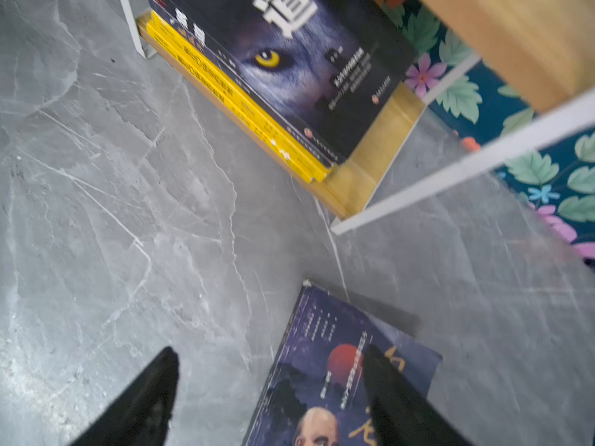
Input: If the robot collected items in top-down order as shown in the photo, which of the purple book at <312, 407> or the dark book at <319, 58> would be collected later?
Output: the purple book
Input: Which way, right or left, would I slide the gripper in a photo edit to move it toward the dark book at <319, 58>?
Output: right
